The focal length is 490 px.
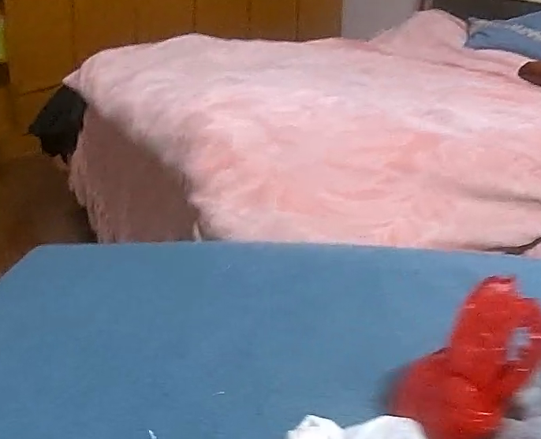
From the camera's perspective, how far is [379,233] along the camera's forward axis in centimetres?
50.4

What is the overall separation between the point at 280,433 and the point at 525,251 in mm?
566

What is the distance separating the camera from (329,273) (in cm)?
36.3

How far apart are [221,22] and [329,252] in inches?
114.75

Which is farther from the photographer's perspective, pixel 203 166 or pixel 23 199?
pixel 23 199

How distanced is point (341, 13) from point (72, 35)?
188.5cm

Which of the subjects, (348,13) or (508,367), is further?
(348,13)

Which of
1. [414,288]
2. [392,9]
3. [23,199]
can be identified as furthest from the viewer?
[392,9]

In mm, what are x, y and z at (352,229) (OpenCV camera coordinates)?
(84, 10, 493)

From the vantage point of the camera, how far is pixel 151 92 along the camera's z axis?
2.674 feet

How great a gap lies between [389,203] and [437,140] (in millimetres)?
154

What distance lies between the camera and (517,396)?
0.184 meters

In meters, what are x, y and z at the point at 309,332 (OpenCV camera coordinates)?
(0.024, 0.071, 0.298)

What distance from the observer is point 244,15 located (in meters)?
3.013

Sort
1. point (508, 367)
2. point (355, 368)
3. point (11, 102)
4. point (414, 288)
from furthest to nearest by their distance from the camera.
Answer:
1. point (11, 102)
2. point (414, 288)
3. point (355, 368)
4. point (508, 367)

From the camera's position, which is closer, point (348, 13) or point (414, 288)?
point (414, 288)

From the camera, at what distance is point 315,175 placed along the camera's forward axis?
21.20 inches

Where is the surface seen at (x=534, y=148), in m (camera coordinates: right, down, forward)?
(0.415, -0.131, 0.693)

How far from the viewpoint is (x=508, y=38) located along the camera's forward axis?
1.894 m

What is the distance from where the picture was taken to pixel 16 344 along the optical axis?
0.983 feet

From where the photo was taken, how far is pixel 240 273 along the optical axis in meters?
0.367

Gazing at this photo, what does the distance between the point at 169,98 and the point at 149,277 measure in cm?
42.8

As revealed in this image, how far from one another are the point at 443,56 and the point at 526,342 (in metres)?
1.934
